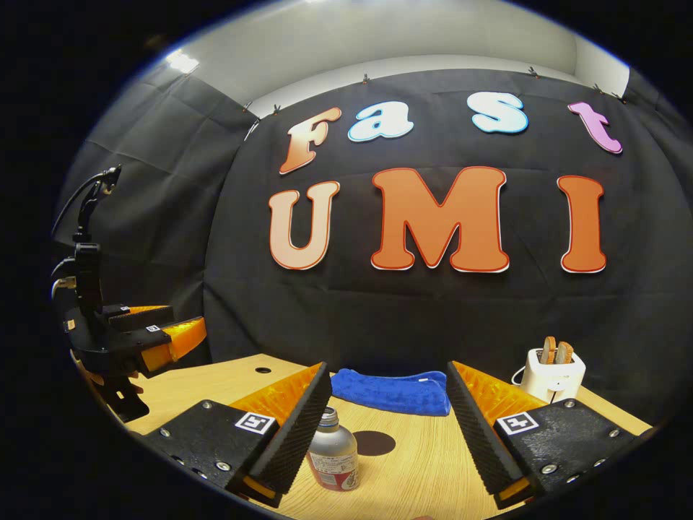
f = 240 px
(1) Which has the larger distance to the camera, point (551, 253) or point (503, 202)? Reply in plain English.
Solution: Point (503, 202) lies farther out.
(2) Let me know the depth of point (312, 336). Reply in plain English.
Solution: Roughly 703 millimeters from the viewpoint.
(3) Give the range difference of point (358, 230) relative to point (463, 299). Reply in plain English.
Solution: Estimated 147 millimeters.
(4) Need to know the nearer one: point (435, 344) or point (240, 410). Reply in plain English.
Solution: Point (240, 410), by the look of it.
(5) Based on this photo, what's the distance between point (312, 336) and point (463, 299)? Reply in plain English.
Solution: Around 469 millimeters.
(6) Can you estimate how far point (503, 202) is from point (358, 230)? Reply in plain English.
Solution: My estimate is 407 millimeters.
